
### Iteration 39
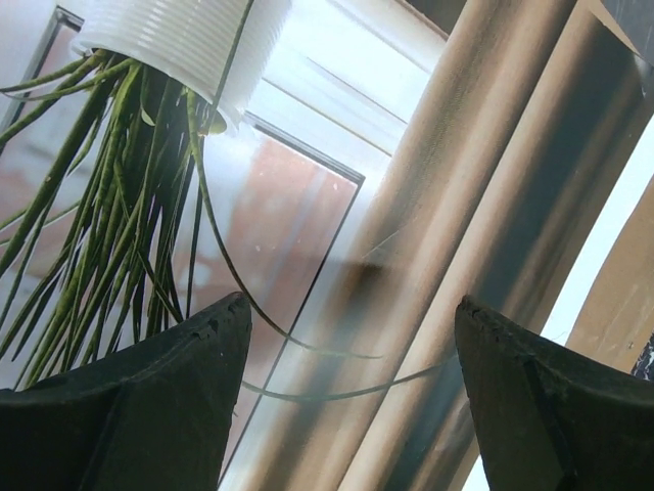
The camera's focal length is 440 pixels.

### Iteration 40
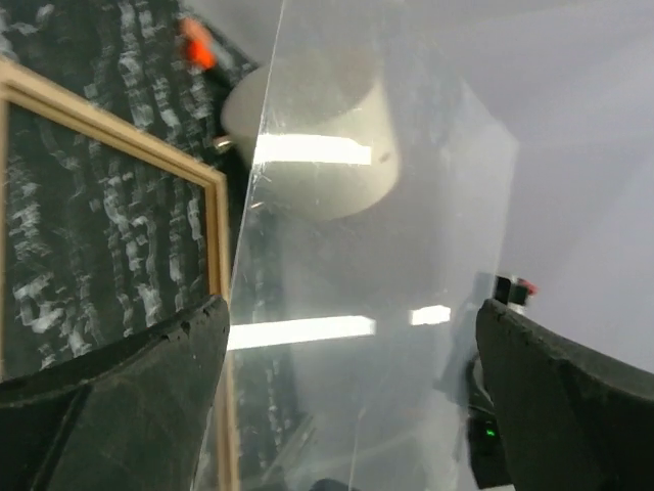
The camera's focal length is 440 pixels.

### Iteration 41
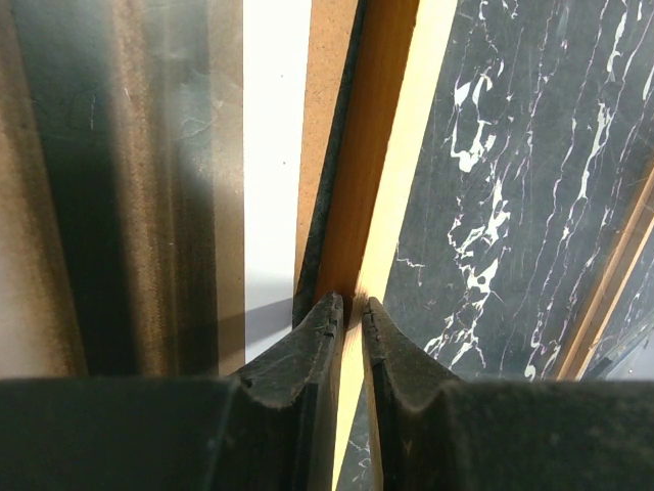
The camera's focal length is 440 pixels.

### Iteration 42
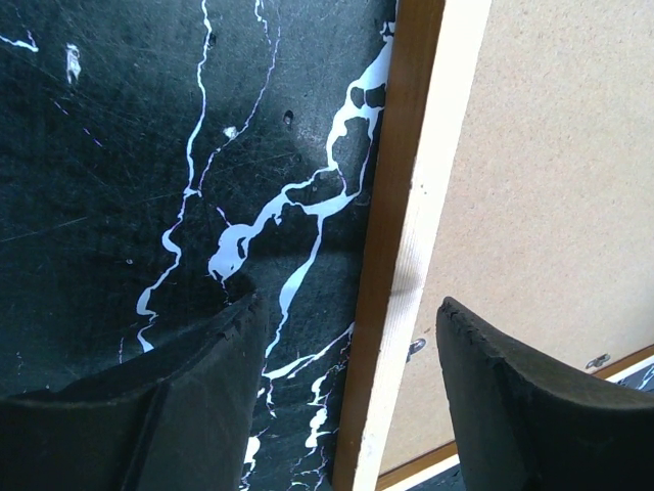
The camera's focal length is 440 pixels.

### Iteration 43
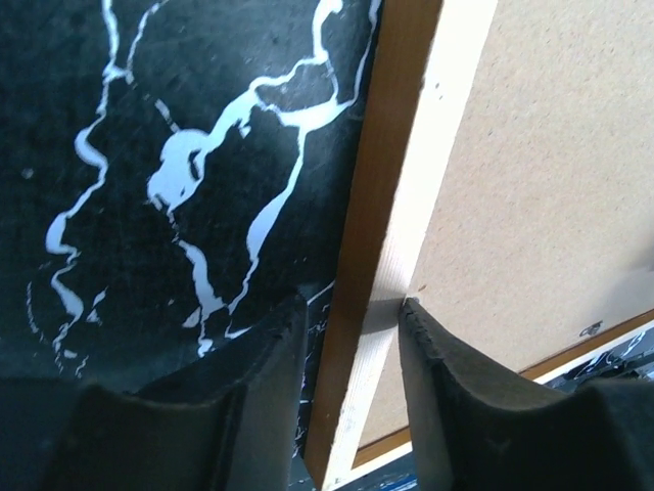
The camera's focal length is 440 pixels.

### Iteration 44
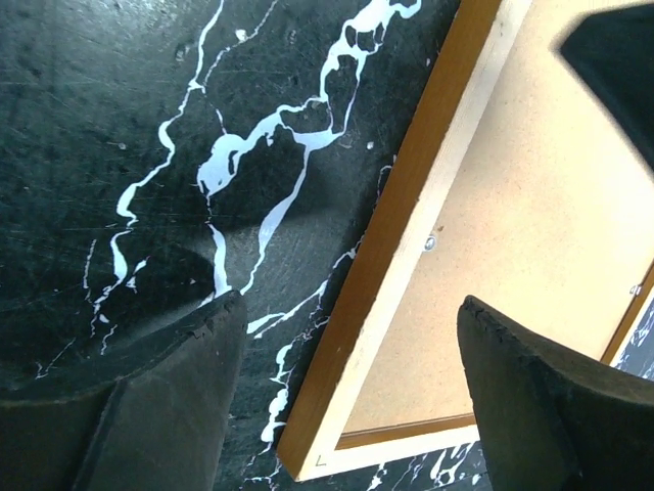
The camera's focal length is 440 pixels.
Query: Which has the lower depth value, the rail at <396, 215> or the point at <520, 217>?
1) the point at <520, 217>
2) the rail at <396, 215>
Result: 2
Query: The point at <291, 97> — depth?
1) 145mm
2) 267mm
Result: 1
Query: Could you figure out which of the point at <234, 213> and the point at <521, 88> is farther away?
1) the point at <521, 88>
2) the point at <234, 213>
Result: 1
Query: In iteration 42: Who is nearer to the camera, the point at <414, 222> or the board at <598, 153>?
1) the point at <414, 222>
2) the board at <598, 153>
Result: 1
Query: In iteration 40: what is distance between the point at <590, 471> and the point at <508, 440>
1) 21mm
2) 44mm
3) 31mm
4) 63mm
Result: 2
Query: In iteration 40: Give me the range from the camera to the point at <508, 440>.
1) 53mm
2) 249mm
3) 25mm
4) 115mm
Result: 4
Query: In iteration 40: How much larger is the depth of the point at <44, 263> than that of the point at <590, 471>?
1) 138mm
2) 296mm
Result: 2
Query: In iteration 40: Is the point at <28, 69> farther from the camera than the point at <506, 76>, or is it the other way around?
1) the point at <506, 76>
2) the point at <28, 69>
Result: 1
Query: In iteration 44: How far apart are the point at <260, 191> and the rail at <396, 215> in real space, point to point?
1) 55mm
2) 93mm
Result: 1
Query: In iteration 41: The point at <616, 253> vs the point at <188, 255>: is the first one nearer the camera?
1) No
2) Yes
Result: 1
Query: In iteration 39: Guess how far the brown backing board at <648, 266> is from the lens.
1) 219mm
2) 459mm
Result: 1
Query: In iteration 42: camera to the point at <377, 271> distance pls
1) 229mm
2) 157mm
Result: 2
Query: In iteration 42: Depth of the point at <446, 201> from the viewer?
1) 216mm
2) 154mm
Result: 2
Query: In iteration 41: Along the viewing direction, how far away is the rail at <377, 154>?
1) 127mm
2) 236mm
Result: 1
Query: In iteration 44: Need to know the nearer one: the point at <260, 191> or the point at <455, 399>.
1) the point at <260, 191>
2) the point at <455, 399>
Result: 1
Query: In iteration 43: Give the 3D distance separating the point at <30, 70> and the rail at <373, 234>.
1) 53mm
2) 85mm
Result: 2
